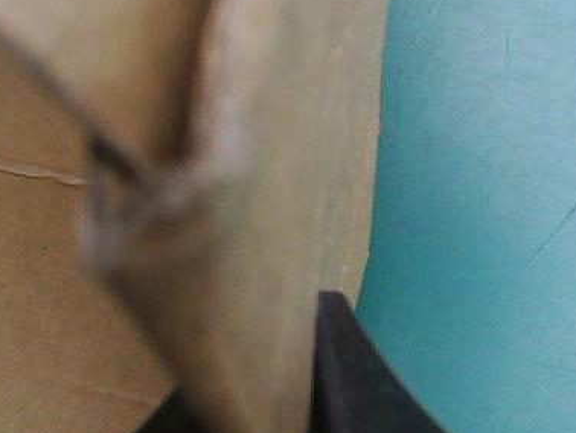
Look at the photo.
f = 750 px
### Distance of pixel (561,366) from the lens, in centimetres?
23.9 cm

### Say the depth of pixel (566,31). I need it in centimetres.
23.5 cm

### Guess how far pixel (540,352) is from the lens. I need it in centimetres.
24.0 cm

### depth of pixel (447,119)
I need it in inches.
9.5 in

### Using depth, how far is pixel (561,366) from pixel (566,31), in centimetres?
10.4 cm

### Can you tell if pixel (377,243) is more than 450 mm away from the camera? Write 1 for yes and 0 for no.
0

